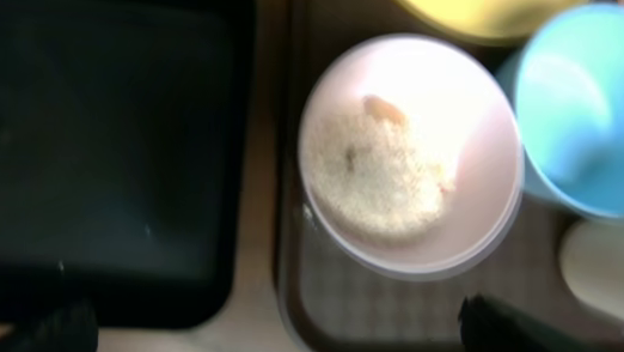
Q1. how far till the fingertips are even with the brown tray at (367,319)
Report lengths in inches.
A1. It's 4 inches.

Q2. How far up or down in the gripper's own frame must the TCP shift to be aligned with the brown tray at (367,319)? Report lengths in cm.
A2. It's 11 centimetres down.

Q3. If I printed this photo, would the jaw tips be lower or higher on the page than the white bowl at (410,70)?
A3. In the photo, the jaw tips appear lower than the white bowl at (410,70).

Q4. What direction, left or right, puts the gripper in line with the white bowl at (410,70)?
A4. Right, that's it.

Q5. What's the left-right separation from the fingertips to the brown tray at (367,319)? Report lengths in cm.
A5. 6 centimetres right.

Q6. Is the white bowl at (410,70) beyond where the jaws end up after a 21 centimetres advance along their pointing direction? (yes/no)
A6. no

